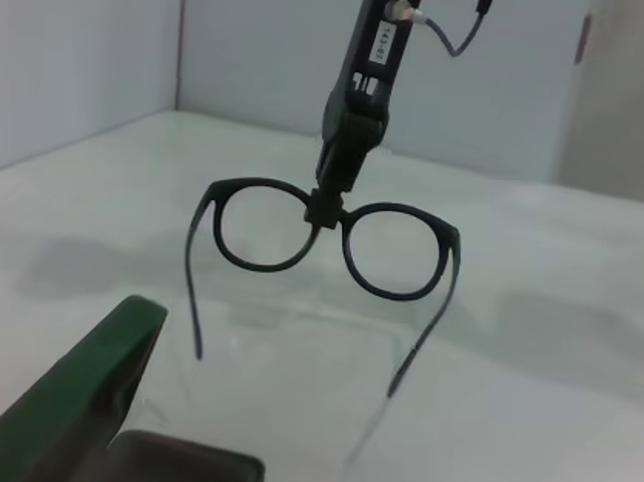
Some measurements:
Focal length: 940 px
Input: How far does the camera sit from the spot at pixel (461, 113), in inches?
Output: 35.2 inches
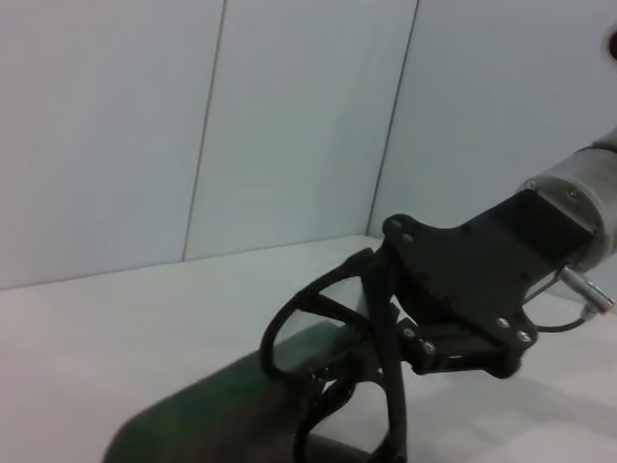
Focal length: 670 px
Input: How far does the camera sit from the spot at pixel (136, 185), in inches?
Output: 22.4 inches
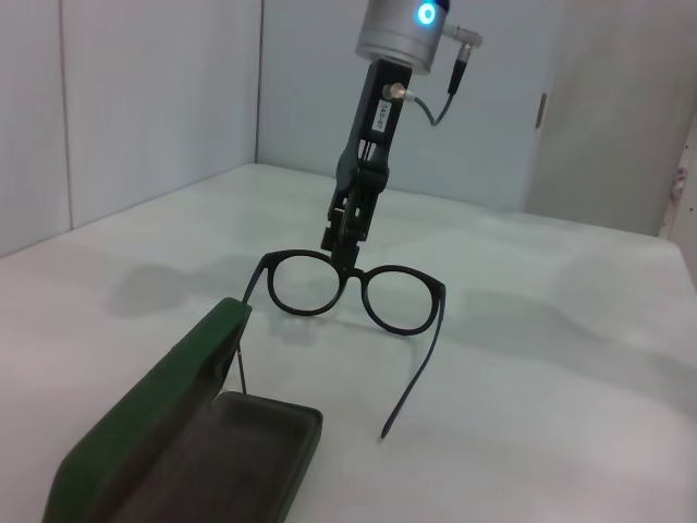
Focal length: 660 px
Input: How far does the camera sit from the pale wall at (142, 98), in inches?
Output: 27.5 inches
